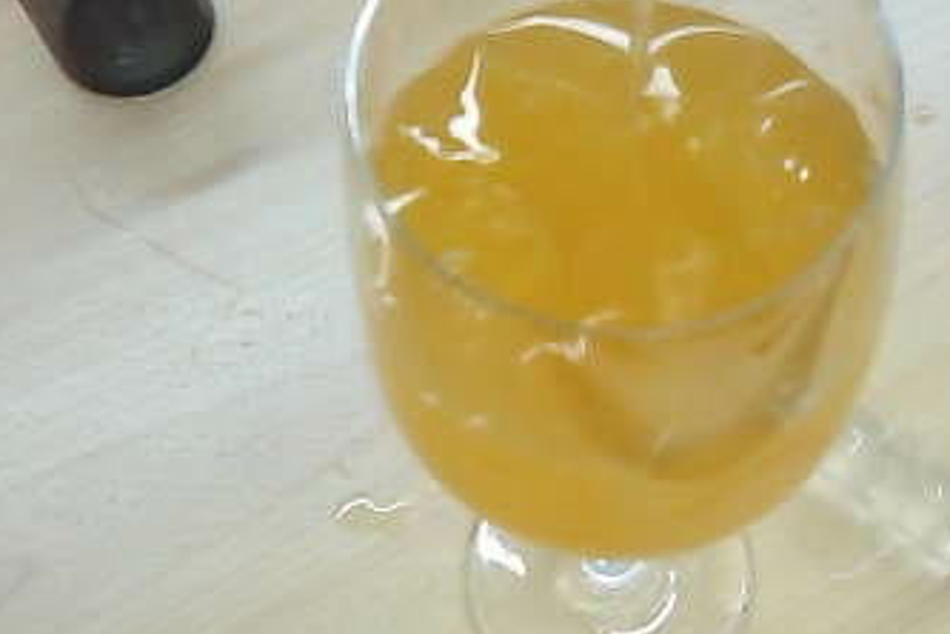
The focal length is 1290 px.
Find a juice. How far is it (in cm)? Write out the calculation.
Location: (626, 272)
Edge pixels: (607, 555), (640, 54)
Apparent span = sqrt((640 - 607)**2 + (555 - 54)**2) = 502 px
True span ~ 7.2 cm
Distance = focal length * true span / apparent span = 1290 * 7.2 / 502 = 18.5 cm
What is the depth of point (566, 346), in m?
0.155
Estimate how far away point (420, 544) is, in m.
0.340
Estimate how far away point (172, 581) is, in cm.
33.8
